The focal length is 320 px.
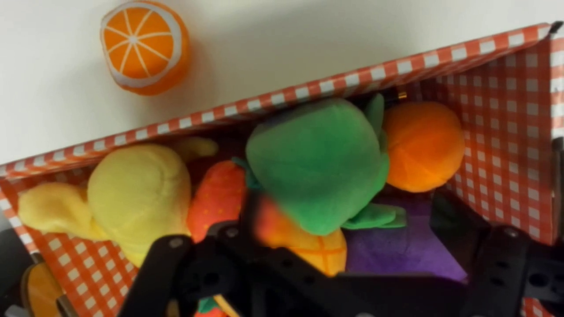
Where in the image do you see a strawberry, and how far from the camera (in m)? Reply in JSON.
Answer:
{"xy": [217, 198], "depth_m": 0.159}

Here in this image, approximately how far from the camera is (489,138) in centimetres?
17.3

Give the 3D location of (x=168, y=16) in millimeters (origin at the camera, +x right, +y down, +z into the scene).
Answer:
(-68, -85, 192)

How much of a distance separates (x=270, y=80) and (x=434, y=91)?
110mm

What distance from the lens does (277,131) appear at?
147 mm

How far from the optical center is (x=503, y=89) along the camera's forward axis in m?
0.154

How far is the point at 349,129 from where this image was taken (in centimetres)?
14.3

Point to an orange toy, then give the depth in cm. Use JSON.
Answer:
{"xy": [422, 145], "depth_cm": 18.1}

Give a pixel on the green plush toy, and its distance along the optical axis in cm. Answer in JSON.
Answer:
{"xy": [314, 158], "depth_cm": 14.2}

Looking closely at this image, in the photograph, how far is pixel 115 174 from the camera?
0.146 metres

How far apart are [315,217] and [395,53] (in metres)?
0.138

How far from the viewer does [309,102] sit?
0.149 m

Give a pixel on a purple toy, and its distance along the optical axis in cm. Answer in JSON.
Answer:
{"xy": [397, 247], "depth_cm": 18.5}

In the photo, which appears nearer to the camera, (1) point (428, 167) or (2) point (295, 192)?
(2) point (295, 192)

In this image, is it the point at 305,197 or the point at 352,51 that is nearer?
the point at 305,197

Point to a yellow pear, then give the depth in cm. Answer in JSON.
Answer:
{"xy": [139, 193], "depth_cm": 14.6}

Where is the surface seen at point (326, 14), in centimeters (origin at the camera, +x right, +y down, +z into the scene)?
(2.8, -9.5, 21.3)

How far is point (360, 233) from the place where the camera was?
0.624 ft

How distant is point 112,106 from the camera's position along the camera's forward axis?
24.3 centimetres

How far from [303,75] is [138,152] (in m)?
0.126

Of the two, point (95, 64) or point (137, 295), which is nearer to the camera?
point (137, 295)

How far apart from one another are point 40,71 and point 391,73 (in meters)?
0.247
